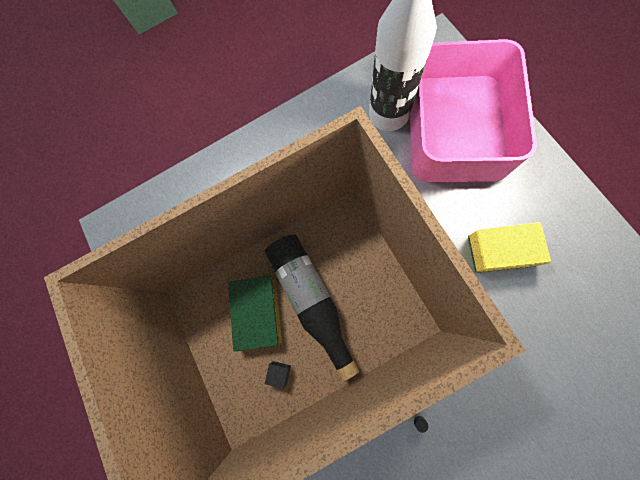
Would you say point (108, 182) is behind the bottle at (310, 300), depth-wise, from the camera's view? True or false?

true

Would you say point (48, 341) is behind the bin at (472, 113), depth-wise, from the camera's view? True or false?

true

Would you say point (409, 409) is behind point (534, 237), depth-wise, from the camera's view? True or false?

false

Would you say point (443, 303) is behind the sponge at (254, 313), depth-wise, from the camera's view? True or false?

false

